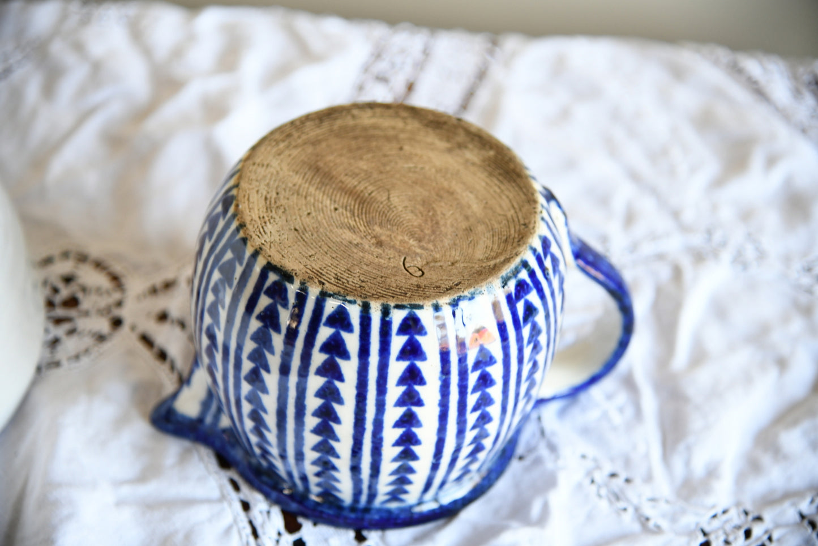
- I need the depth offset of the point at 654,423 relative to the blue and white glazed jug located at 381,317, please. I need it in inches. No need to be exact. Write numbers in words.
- four inches
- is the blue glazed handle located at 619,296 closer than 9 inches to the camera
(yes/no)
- no
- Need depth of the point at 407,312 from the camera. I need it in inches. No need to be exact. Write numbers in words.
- thirteen inches
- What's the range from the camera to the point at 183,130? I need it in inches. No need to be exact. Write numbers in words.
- twenty inches
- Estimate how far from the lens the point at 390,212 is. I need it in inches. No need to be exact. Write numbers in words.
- fourteen inches
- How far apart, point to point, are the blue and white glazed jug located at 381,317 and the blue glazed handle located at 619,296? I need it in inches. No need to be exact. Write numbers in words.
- four inches
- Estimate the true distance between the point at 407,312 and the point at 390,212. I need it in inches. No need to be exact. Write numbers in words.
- two inches
